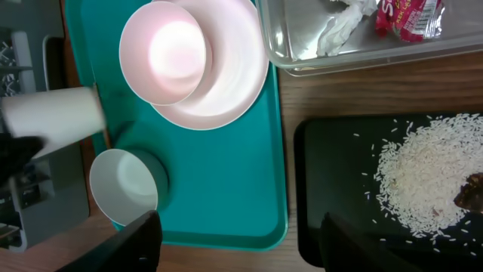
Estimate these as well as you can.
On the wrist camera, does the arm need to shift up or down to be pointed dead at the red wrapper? up
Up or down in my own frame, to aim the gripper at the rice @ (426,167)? down
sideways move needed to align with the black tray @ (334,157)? right: 11.8 centimetres
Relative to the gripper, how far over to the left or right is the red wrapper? right: 16.0 centimetres
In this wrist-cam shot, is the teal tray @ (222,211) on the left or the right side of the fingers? left
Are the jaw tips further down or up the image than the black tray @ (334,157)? down
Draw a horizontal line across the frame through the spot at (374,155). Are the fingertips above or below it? below
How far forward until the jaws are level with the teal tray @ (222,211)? 21.5 centimetres
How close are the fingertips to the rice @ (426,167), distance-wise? 27.7 centimetres
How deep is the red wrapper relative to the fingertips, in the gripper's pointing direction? 18.6 centimetres
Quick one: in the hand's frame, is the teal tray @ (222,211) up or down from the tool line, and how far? down: 18.6 centimetres
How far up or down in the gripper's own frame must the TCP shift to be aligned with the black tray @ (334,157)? down: 8.2 centimetres
